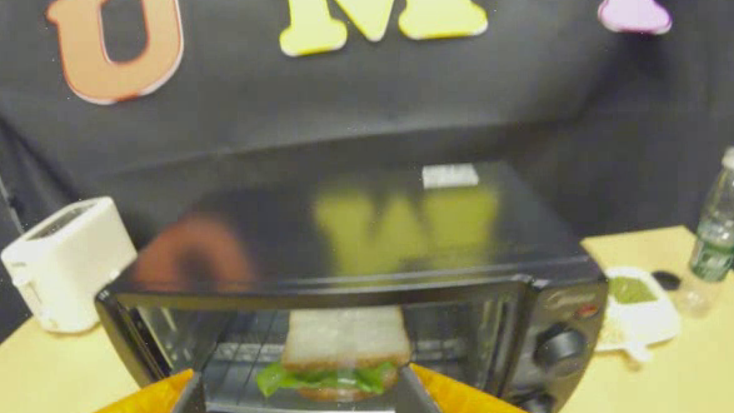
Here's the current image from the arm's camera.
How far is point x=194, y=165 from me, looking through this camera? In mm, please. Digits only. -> 697
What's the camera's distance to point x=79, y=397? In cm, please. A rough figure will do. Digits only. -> 35
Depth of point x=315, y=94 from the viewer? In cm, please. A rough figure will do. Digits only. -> 65
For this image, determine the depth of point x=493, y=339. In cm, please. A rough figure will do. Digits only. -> 26
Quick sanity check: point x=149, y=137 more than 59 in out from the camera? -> No
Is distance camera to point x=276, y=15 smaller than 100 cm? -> Yes
